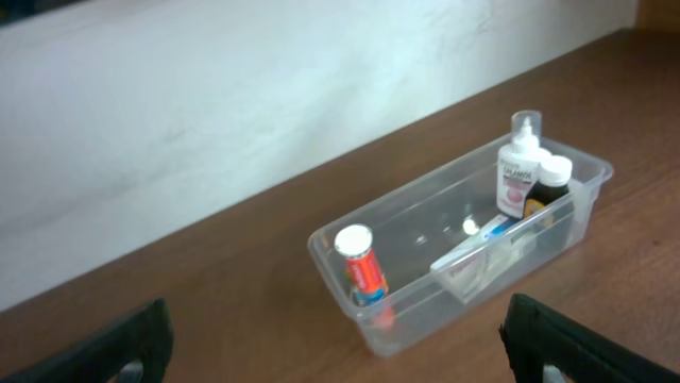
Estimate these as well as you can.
Forward gap along the gripper's axis between gripper tips and the white bottle? A rough figure will do.

32 centimetres or so.

How far must the end effector move forward until its tips are level with the container seen at <417, 218>? A rough figure will do.

The container seen at <417, 218> is 31 centimetres ahead.

My fingers vs the white bottle: how far apart, left to right? A rough figure will do.

For the white bottle: 21 centimetres right.

